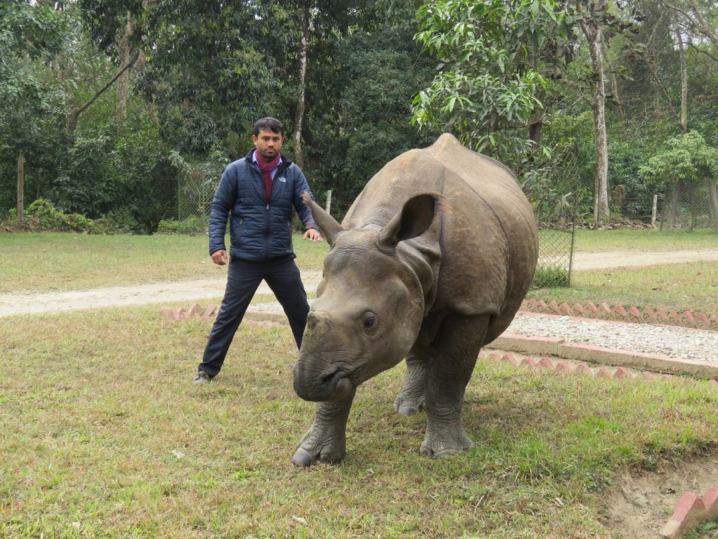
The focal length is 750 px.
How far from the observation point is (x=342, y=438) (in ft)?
15.4

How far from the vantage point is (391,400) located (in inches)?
239

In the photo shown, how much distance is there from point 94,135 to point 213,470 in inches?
902

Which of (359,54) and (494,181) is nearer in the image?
(494,181)

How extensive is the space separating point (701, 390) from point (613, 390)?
2.34 feet

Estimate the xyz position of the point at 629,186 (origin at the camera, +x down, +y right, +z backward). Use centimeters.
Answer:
(-352, 1152, -3192)

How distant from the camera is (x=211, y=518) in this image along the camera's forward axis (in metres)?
3.84

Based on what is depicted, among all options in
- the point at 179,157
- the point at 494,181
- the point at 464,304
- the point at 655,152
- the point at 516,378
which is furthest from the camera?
the point at 655,152

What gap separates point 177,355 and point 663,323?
19.5 ft

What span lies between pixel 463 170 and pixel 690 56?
1464 inches

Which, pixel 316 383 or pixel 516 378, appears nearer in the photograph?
pixel 316 383

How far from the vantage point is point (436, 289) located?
14.6 ft

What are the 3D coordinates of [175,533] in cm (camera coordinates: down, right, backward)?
(129, -89, -366)

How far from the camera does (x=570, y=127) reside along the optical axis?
30.8 m

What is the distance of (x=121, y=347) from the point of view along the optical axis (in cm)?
766

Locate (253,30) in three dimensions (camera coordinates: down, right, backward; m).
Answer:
(-7.18, -3.17, -22.62)

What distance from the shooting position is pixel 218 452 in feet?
15.6

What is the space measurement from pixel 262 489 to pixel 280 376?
263cm

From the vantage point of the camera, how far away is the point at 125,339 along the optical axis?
8.01 meters

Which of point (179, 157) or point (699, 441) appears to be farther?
point (179, 157)

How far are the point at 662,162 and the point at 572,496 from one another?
80.9 feet

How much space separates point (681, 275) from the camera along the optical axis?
44.9ft

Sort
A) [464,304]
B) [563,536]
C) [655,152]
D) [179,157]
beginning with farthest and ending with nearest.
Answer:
[655,152] > [179,157] > [464,304] > [563,536]
